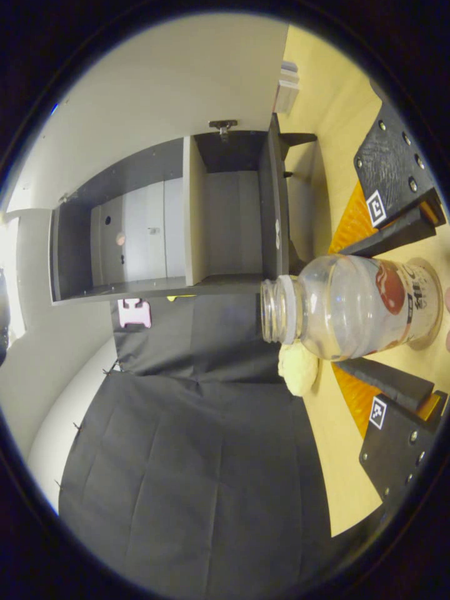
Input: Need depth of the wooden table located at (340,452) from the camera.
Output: about 0.26 m
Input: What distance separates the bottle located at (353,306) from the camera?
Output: about 0.09 m
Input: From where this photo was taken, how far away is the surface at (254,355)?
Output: about 1.09 m
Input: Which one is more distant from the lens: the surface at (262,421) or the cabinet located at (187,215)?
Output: the surface at (262,421)
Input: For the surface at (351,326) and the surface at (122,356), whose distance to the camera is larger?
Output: the surface at (122,356)
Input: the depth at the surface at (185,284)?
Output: about 0.44 m
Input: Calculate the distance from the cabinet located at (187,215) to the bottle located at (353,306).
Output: about 0.38 m
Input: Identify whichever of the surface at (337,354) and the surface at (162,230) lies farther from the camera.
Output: the surface at (162,230)
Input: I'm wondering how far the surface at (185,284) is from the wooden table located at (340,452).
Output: about 0.56 m
